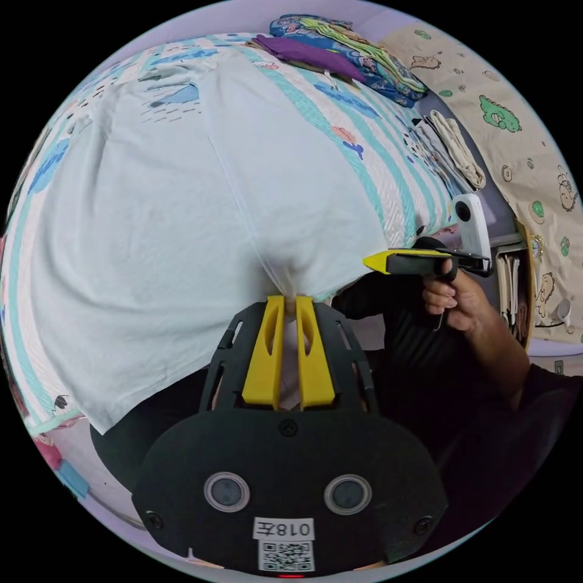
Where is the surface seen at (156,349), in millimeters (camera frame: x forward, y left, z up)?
(121, 126, -47)

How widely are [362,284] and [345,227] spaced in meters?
0.346

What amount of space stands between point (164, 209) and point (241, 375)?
150mm

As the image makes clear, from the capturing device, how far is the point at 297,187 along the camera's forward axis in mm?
160

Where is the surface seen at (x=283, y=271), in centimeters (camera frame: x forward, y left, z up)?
(15.5, 1.1, 2.4)

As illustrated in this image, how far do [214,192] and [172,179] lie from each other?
0.160 feet

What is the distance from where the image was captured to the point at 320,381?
0.224 feet

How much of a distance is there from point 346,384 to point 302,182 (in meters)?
0.191

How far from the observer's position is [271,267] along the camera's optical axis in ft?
0.495

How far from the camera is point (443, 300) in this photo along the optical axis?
0.180 metres

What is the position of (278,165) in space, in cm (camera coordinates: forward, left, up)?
(15.5, 1.8, 14.5)

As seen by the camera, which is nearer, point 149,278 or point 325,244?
point 149,278

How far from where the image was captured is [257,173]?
0.146 metres

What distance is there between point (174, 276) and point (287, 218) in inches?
4.50

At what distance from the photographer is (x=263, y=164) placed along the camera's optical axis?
5.86 inches

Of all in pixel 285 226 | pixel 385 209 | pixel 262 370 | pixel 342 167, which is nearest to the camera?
pixel 262 370

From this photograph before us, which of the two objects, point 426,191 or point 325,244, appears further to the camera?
point 426,191

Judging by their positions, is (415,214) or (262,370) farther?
(415,214)

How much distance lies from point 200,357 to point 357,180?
0.294 m

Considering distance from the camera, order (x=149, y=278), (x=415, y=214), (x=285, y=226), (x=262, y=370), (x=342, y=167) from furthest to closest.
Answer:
(x=415, y=214), (x=342, y=167), (x=285, y=226), (x=149, y=278), (x=262, y=370)

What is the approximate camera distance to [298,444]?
0.137 ft

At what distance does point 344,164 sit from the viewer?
0.193m

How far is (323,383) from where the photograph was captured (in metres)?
0.068
